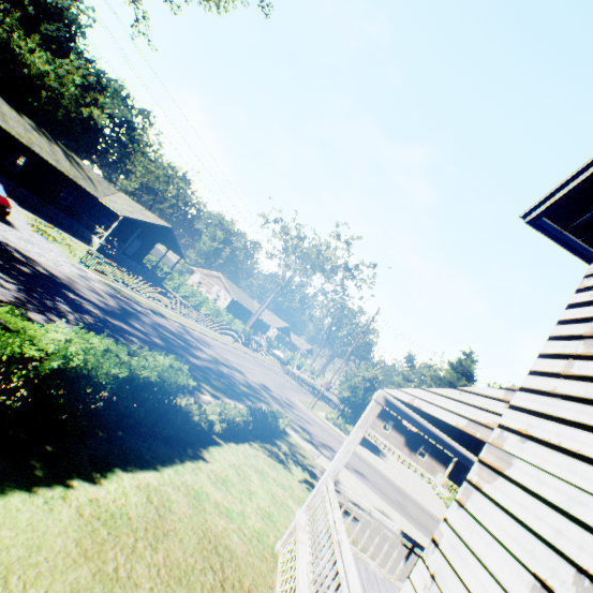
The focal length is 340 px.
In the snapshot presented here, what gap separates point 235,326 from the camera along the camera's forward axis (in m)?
46.3

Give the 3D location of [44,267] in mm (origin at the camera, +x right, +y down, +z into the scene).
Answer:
(-12202, -1398, 17038)

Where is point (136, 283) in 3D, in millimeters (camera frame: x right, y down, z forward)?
(-12546, -1001, 27423)

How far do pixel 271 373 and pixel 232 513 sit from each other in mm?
30669

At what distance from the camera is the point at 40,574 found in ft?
14.3

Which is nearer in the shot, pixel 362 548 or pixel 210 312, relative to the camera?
pixel 362 548

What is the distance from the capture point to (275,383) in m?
33.2

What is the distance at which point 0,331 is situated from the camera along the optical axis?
5160 millimetres

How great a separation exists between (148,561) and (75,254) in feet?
82.6

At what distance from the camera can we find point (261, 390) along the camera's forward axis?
24.9m

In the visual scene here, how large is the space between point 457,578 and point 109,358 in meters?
6.97

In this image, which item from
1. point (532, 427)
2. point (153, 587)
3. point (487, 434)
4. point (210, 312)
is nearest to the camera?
point (532, 427)

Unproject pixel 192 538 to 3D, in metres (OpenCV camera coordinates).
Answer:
(-1.96, 4.59, 6.64)

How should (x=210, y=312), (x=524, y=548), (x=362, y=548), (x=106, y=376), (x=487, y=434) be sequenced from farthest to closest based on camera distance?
(x=210, y=312), (x=362, y=548), (x=106, y=376), (x=487, y=434), (x=524, y=548)

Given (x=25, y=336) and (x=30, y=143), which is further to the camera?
(x=30, y=143)

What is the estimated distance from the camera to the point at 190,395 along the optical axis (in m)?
13.7

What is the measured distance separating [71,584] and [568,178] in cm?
851

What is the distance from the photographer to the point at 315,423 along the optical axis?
28.0 metres

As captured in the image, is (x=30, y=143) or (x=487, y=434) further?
(x=30, y=143)

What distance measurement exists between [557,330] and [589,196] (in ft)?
7.45

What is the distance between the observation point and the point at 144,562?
5.48 m

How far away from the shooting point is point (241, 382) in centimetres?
2314

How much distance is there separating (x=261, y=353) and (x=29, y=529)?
47308mm
